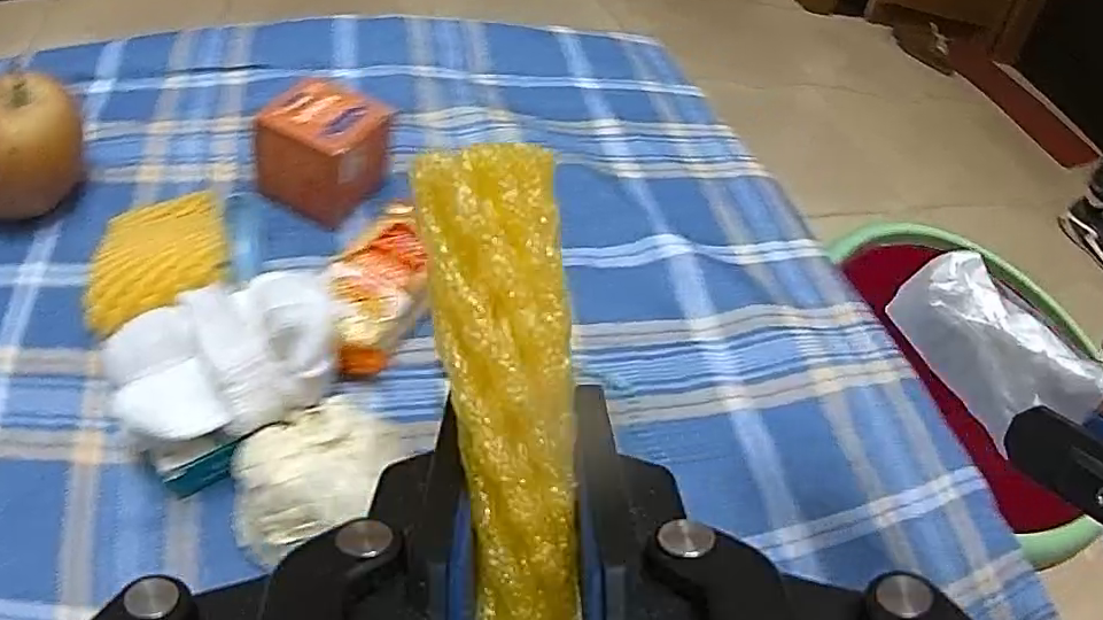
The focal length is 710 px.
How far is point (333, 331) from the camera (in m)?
0.197
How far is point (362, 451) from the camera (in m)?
0.188
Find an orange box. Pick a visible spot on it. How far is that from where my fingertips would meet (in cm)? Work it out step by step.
Where the fingertips would meet: pixel (534, 406), depth ≈ 13.1 cm
Orange box: pixel (324, 139), depth ≈ 28.9 cm
Ahead = object depth − fingertip depth = 28.9 − 13.1 = 15.8 cm
Right of the fingertips ≈ -8.9 cm
Down from the fingertips ≈ -6.9 cm
Total distance = √(ahead² + right² + down²) = √(15.8² + (-8.9)² + (-6.9)²) = 19.4 cm
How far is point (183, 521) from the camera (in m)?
0.198
